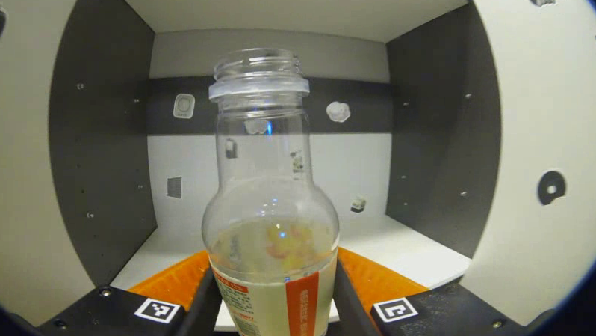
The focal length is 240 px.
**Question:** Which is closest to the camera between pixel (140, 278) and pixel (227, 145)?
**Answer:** pixel (227, 145)

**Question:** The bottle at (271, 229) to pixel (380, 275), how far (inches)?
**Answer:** 2.6 in

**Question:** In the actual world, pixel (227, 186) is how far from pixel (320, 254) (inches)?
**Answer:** 2.0 in

